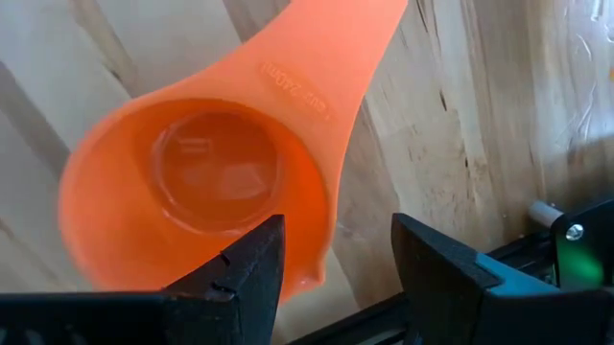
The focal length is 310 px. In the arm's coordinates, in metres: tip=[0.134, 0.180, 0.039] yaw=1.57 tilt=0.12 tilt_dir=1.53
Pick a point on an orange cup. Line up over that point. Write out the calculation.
Orange cup: pixel (200, 182)
Going straight down, the gripper lands at: (341, 223)
Error right in the picture ≈ -0.056 m
Error up in the picture ≈ 0.002 m
Picture right, in the arm's axes = (cos(yaw), sin(yaw)) = (cos(1.57), sin(1.57)) = (0.001, 1.000)
Picture up, in the arm's axes = (-sin(yaw), cos(yaw)) = (-1.000, 0.001)
Move = error right * picture right + error up * picture up = -0.056 * (0.001, 1.000) + 0.002 * (-1.000, 0.001) = (-0.002, -0.056) m
Target = tip + move = (0.134, 0.180) + (-0.002, -0.056) = (0.132, 0.124) m
Distance to move = sqrt((-0.002)^2 + (-0.056)^2) = 0.056 m
Already lined up (within 0.02 m)? 0.056 >= 0.02, so no
